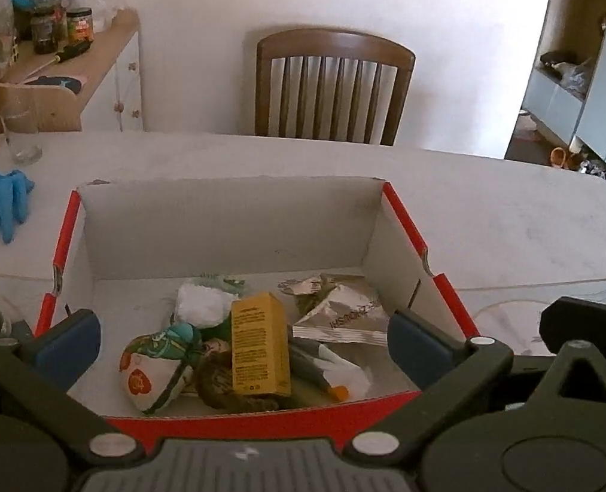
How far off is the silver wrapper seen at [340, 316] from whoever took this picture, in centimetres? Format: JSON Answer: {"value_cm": 30.3}
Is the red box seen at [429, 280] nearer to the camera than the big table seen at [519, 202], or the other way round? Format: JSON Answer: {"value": "red box"}
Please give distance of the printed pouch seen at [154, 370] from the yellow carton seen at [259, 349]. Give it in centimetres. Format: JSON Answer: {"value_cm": 6.5}
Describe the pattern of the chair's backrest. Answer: vertical slats
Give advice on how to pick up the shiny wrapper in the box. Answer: Pinch it gently by a crinkled edge so the wrapper doesn't tear or its contents get crushed.
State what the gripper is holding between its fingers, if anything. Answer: nothing
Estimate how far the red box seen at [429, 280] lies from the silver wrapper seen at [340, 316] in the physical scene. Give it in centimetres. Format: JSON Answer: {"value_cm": 6.5}
